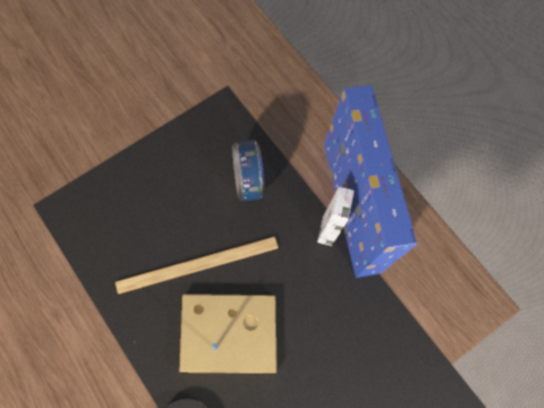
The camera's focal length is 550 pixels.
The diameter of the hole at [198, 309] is 1.5 centimetres.
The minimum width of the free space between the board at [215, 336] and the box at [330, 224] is 10.4 centimetres.
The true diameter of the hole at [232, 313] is 1.3 centimetres.
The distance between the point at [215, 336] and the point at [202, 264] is 10.3 centimetres.
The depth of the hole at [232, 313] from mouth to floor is 1.1 centimetres.
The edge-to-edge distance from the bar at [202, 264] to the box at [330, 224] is 5.9 centimetres.
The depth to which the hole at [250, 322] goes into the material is 0.5 centimetres.
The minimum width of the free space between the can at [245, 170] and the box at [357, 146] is 10.8 centimetres.
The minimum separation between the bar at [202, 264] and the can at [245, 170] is 5.9 centimetres.
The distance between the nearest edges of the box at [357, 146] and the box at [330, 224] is 0.8 centimetres.
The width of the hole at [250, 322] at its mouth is 2.1 centimetres.
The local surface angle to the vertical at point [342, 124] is 0 degrees.
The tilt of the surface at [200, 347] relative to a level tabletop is 0 degrees.
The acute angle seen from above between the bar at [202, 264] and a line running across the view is 18 degrees.
